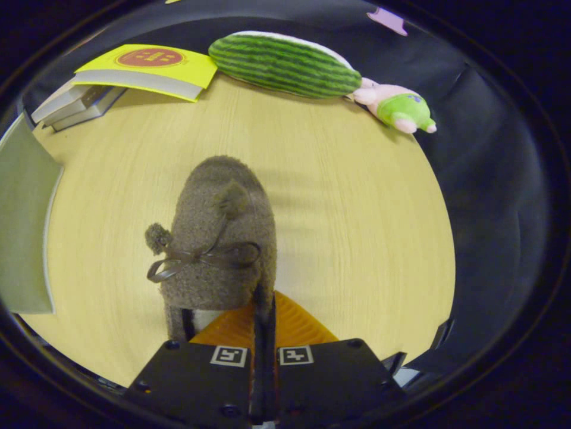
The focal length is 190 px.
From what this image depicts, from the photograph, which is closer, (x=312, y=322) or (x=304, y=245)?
(x=312, y=322)

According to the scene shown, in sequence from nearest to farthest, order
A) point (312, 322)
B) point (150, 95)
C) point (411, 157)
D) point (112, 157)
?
point (312, 322), point (112, 157), point (150, 95), point (411, 157)

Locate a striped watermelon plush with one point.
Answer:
(284, 64)

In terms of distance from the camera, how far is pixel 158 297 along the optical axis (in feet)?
0.444

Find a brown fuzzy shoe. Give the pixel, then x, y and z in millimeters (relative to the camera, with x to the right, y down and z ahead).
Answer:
(217, 238), at (-37, 16, 102)

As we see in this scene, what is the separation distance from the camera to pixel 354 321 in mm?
179

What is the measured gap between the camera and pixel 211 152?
207 mm

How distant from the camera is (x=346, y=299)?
0.186 meters

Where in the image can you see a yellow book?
(150, 68)

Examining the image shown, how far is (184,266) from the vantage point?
0.287 feet

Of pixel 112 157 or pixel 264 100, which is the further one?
pixel 264 100

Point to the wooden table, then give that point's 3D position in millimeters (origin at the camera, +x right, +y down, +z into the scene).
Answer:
(353, 238), at (80, 32, 215)

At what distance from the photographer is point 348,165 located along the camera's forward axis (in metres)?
0.257

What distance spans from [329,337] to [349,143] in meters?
0.297

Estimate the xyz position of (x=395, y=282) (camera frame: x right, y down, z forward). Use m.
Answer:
(0.152, 0.103, 0.212)

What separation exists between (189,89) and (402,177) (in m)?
0.399

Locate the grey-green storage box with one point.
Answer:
[18, 238]

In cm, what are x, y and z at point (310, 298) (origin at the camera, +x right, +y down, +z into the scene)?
(2.7, 9.6, 17.6)

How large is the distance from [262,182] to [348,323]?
209 millimetres

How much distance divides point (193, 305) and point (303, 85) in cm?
35.6

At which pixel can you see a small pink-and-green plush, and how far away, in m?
(399, 108), 0.251 m

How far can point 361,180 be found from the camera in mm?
253

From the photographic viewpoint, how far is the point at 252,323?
97 millimetres
